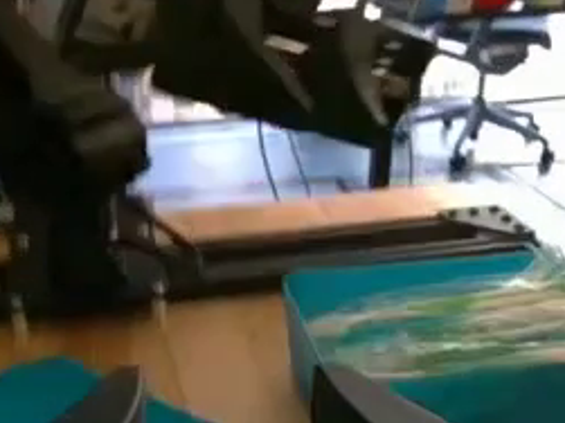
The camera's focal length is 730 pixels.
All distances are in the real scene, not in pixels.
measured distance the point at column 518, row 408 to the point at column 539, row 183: 290.6 cm
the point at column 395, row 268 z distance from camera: 49.2 cm
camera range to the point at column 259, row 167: 318.3 cm
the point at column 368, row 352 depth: 42.6 cm
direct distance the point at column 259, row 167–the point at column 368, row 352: 277.4 cm
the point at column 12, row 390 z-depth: 45.6 cm
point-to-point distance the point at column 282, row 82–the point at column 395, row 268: 23.5 cm
